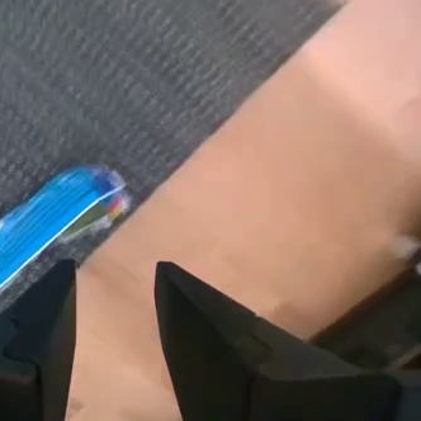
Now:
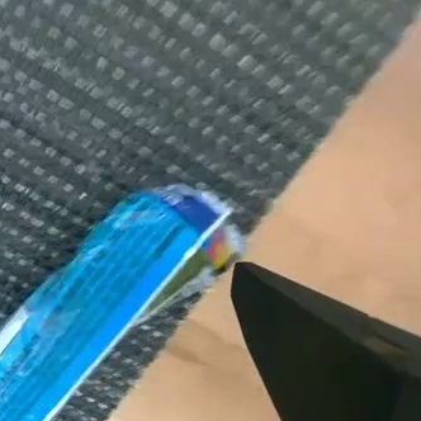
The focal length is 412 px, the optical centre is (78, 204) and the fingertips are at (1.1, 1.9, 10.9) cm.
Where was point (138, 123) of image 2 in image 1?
[86, 126]
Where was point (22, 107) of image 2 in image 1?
[21, 104]
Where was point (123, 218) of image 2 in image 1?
[62, 180]
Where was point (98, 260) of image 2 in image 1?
[44, 201]
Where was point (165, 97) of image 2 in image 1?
[104, 114]
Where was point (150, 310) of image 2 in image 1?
[68, 233]
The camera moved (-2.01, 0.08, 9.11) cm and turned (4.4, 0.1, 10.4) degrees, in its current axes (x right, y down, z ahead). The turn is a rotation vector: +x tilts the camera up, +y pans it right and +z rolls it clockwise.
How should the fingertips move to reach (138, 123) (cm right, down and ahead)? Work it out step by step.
Match in image 1: (86, 126)
Lens distortion: small
Corrected for the turn = (86, 126) rotated by (-4.4, -0.1, -10.4) degrees = (74, 158)
Parallax in x = 74 - 138 = -64 px
Pixels from centre = 74 - 78 = -4 px
Depth = (focal length × move right - pixels from centre × move ahead) / parallax = (412 × (-2.01) - (-4) × 9.11) / (-64) = (-828.12 - (-36.44)) / (-64) = -791.68 / (-64) = 12.4 cm
Right of the camera = (x - centre x) × depth / focal length = (138 - 78) × 12.4 / 412 = 1.8 cm
Down from the camera = (y - centre y) × depth / focal length = (123 - 204) × 12.4 / 412 = -2.4 cm
Offset = (right, down, depth) - fingertips = (1.8, -2.4, 12.4) - (1.1, 1.9, 10.9) = (0.7, -4.3, 1.5) cm
Would closing now pinch that exact spot? no
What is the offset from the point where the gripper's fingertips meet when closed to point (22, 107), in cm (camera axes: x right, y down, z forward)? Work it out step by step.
Match in image 1: (21, 104)
Lens distortion: small
Corrected for the turn = (21, 104) rotated by (-4.4, -0.1, -10.4) degrees = (7, 149)
Parallax in y = 149 - 107 = 42 px
Pixels from centre = 149 - 204 = -55 px
Depth = (focal length × move down - pixels from centre × move ahead) / parallax = (412 × 0.08 - (-55) × 9.11) / 42 = (32.96 - (-501.05)) / 42 = 534.01 / 42 = 12.7 cm
Right of the camera = (x - centre x) × depth / focal length = (22 - 78) × 12.7 / 412 = -1.7 cm
Down from the camera = (y - centre y) × depth / focal length = (107 - 204) × 12.7 / 412 = -3.0 cm
Offset = (right, down, depth) - fingertips = (-1.7, -3.0, 12.7) - (1.1, 1.9, 10.9) = (-2.8, -4.9, 1.8) cm
Would closing now pinch that exact spot? no
